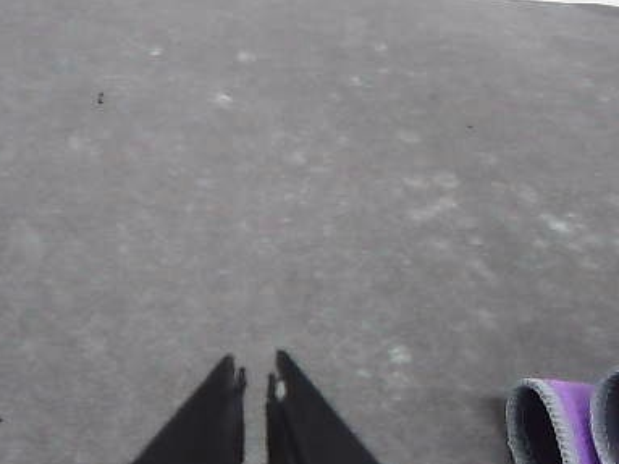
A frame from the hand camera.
Prompt: Calculate the distance from the surface at (33, 403) to the surface at (550, 442). Measure in mm. Return JSON.
Response: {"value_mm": 180}

Prompt: From the viewpoint of this shot, is the surface at (475, 96) under 1000 millimetres away? Return JSON.
Response: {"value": true}

Prompt: Range to the surface at (257, 338)? Measure in mm. Return JSON.
Response: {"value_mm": 297}

Prompt: what depth is the surface at (167, 33) at
Measure in mm. Return JSON.
Response: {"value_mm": 556}

Prompt: Is it the surface at (70, 65) or the surface at (585, 236) that's farther from the camera? Return JSON.
Response: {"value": "surface at (70, 65)"}

Prompt: At what distance from the camera does the surface at (550, 442) appear? Measure in mm. Return JSON.
Response: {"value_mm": 265}

Prompt: How much distance lies between the surface at (475, 96) and the surface at (585, 236), point to point? Measure in mm. Return JSON.
Response: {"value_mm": 171}

Prompt: The surface at (33, 403) is how far from the camera? Measure in mm. Return JSON.
Response: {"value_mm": 254}

